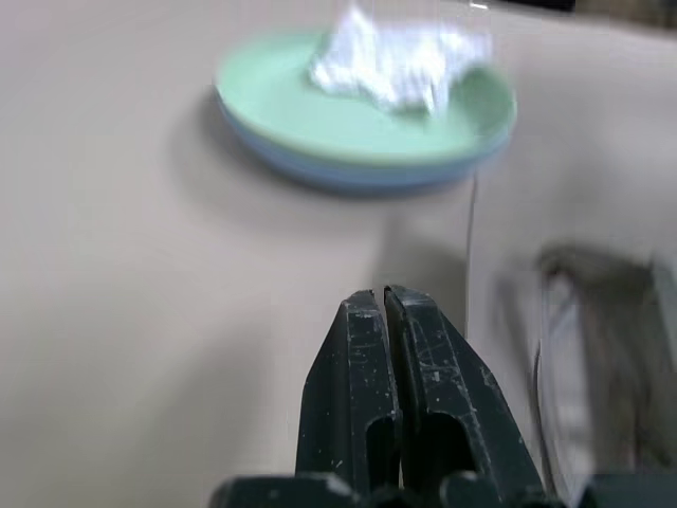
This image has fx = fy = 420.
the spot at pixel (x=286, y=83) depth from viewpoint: 11.4 in.
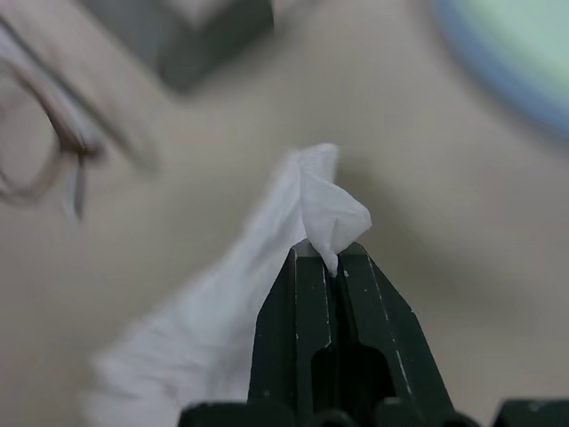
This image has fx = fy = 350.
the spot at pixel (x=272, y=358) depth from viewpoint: 2.4 in.
